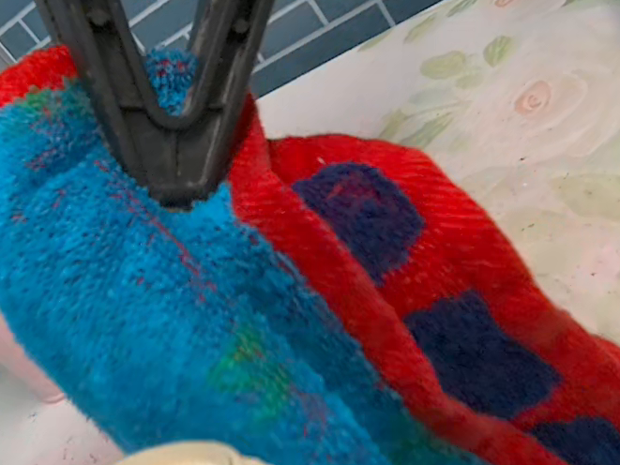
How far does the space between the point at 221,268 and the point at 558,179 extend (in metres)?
0.274

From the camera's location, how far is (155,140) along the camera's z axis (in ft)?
0.331

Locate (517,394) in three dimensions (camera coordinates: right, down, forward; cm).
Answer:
(4.5, 3.2, 14.5)

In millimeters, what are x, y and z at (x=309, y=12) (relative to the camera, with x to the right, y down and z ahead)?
(-3, -223, 664)

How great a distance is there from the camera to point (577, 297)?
0.280 metres

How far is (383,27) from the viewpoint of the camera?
0.660 metres

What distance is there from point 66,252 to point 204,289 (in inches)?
0.84

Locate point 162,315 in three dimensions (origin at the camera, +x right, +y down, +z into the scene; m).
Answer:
(-0.022, 0.011, 0.094)

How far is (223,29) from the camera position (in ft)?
0.342

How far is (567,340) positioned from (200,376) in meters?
0.085

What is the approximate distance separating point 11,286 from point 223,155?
0.037 meters

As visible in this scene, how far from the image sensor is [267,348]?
0.098 metres

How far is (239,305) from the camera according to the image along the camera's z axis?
9.9cm

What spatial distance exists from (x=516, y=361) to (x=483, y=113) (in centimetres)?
29.3

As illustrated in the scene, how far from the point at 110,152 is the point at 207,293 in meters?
0.027

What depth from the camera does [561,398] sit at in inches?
5.78

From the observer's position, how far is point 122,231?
0.095 m

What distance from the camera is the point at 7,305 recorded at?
97 mm
